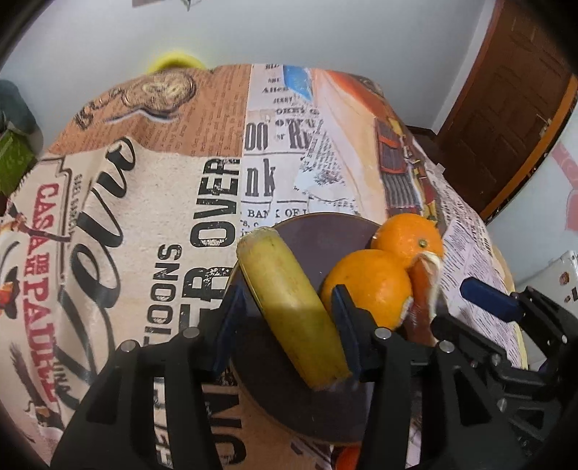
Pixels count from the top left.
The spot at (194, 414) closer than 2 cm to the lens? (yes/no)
No.
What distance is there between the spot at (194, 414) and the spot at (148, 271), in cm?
14.9 cm.
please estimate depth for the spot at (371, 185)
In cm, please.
24.8 cm.
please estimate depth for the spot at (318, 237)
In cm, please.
19.1 cm.
